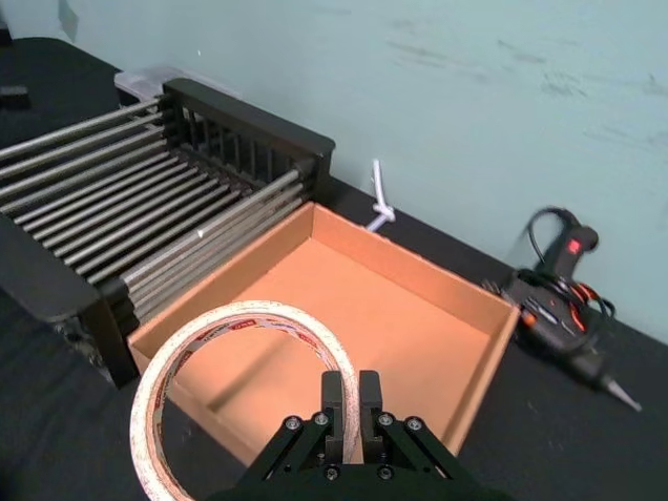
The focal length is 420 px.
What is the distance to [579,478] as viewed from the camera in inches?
10.24

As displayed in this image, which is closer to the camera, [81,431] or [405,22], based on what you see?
[81,431]

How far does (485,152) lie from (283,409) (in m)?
0.279

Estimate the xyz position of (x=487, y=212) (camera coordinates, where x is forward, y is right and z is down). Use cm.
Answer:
(40.3, 15.0, -3.7)

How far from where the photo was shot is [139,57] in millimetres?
657

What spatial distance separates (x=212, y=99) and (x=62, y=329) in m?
0.259

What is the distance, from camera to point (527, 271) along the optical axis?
1.115ft

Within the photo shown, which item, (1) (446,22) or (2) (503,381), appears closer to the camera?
(2) (503,381)

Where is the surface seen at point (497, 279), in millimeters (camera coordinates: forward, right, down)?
(390, 154, 28)

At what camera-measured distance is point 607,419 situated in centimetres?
29.3

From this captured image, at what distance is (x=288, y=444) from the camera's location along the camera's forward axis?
0.472 ft

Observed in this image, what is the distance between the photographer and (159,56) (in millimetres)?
622

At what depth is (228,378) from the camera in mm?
288

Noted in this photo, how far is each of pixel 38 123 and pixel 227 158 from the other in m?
0.281

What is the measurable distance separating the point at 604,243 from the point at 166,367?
35.3 centimetres

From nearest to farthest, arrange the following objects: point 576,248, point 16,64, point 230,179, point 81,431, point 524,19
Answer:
1. point 81,431
2. point 524,19
3. point 576,248
4. point 230,179
5. point 16,64

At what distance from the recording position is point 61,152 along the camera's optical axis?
376 millimetres

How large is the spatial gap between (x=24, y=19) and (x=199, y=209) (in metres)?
0.777

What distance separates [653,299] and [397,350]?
0.744ft

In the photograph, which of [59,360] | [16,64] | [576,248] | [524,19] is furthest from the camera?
[16,64]

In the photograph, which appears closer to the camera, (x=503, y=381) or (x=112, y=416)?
(x=112, y=416)

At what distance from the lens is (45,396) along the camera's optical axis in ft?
0.879

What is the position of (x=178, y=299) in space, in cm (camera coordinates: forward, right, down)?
(29.0, -11.0, 3.5)
